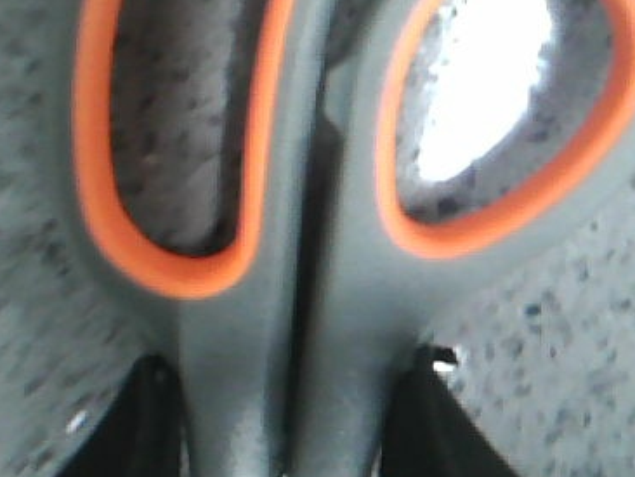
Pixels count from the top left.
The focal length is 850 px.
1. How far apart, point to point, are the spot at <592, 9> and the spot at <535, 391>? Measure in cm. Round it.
6 centimetres
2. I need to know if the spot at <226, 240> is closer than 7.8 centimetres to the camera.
no
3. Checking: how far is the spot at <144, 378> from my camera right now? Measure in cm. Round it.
11 centimetres
